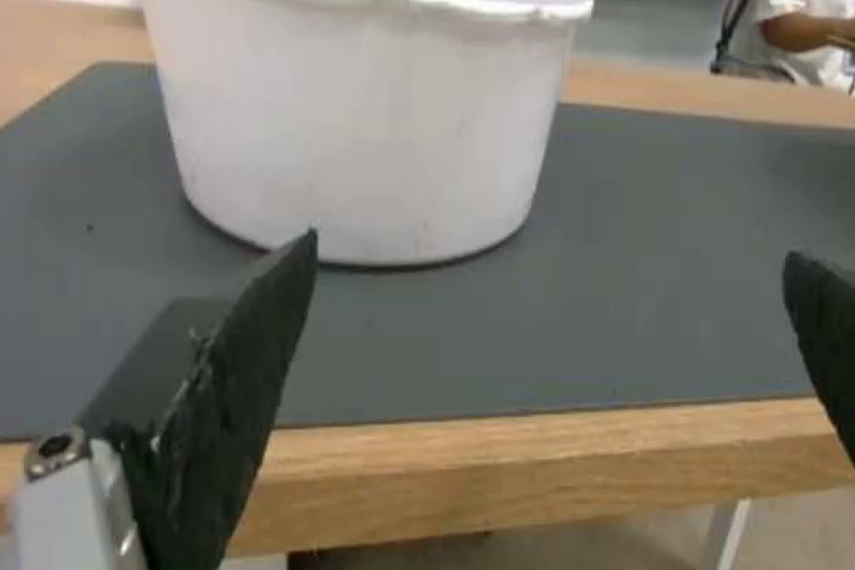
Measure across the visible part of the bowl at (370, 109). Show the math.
Physical size ≈ 19.4 cm
Opposite edges: (156, 71), (548, 141)
Size in pixels = √((548 - 156)² + (141 - 71)²) = 398 px
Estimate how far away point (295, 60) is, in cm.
24.9
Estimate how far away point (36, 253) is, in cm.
27.1
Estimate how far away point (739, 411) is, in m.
0.265
